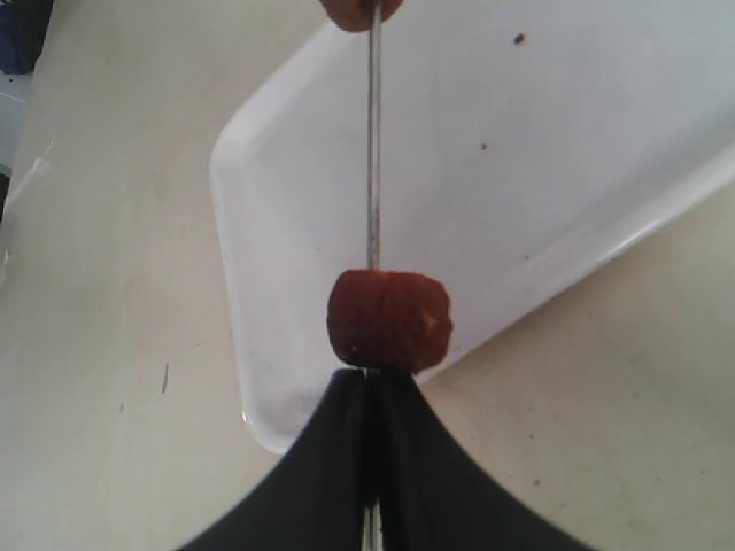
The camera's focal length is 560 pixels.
[request] Along the camera's optical axis, how much farther is point 550,276 than point 396,293?
[reply] ~47 mm.
[request] Which is closest to the camera between point 159,36 and point 252,192?
[reply] Point 252,192.
[request] Identify whichever of point 635,505 and point 505,535 lies farther from the camera.
[reply] Point 635,505.
